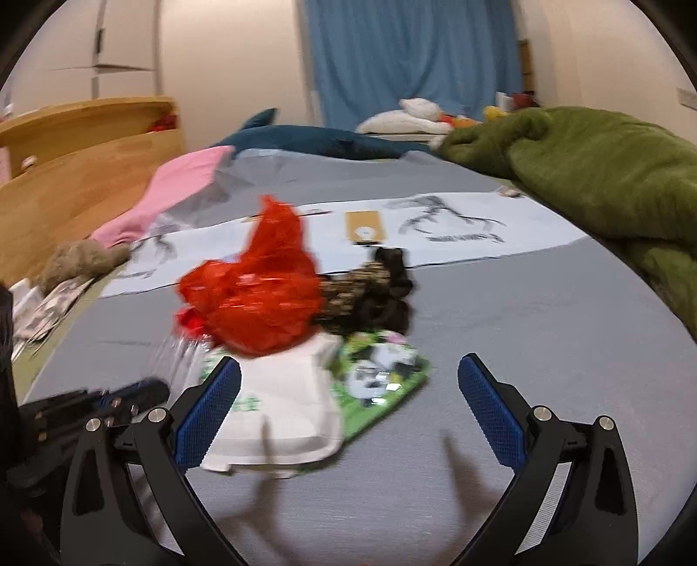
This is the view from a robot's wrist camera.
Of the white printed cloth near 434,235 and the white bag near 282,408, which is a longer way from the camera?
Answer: the white printed cloth
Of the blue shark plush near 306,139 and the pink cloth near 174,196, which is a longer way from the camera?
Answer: the blue shark plush
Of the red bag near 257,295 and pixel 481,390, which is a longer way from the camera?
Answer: the red bag near 257,295
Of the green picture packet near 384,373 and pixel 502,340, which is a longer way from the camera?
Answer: pixel 502,340
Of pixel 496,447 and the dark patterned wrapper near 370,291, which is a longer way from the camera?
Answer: the dark patterned wrapper near 370,291
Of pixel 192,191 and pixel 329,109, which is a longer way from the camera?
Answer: pixel 329,109
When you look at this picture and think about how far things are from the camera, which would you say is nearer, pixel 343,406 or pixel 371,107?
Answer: pixel 343,406
